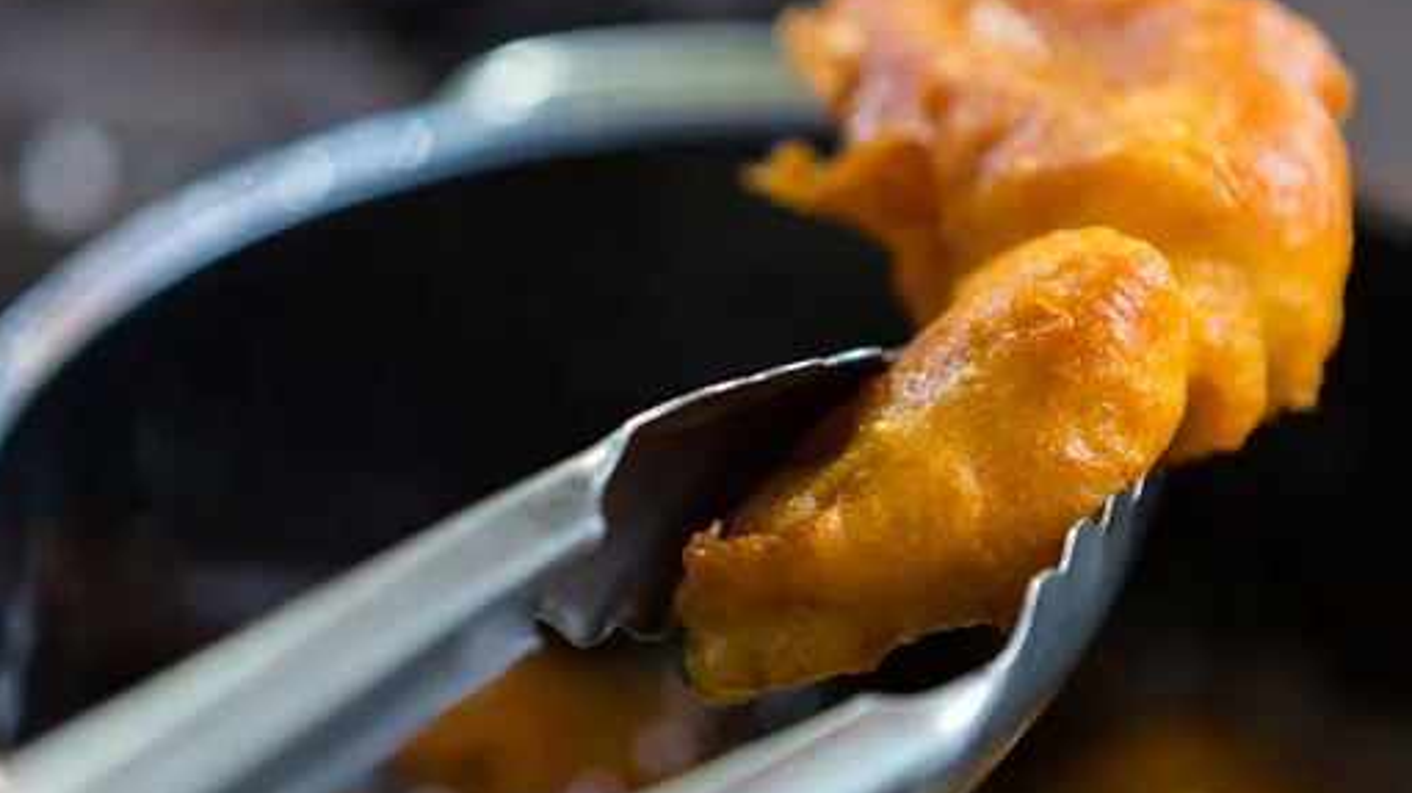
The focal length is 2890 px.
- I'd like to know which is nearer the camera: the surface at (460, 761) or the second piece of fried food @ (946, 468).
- The second piece of fried food @ (946, 468)
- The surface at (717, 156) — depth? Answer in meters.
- Roughly 0.409 meters
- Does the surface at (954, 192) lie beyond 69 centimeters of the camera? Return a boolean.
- False
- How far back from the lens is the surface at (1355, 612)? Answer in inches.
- Roughly 15.5 inches
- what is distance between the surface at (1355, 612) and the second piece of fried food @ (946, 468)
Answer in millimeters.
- Roughly 139 millimeters
